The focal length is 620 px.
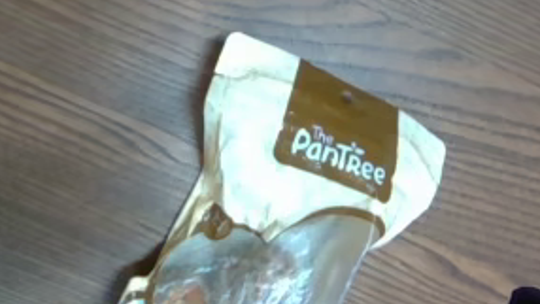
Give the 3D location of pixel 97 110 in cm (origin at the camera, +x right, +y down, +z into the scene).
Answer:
(-10.3, -2.5, 35.5)

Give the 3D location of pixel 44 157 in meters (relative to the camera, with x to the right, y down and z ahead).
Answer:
(-0.132, 0.003, 0.349)

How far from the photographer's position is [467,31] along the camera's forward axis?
410mm

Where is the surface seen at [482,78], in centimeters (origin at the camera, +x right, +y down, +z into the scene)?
(13.7, -4.9, 41.4)

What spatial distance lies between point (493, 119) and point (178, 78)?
20.8 cm

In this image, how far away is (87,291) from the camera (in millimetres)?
360

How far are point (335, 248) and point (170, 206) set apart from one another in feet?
0.33

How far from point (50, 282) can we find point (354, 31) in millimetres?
240

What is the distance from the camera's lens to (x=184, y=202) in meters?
0.37

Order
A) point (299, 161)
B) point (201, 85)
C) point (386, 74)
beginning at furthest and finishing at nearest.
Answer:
point (386, 74), point (201, 85), point (299, 161)

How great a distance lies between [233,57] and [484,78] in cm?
17.4

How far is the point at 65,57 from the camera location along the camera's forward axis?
34.9cm

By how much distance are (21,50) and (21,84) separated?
2.0 centimetres

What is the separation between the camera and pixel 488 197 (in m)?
0.42

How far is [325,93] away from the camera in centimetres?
35.3

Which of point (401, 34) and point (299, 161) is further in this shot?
point (401, 34)

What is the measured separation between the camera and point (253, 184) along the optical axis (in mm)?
341

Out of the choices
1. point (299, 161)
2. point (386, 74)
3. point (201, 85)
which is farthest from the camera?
point (386, 74)

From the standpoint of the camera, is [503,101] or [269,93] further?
[503,101]

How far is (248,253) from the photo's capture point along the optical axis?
1.164 feet

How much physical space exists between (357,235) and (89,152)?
0.526ft

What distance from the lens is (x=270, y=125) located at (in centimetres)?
33.7

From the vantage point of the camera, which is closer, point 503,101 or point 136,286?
point 136,286
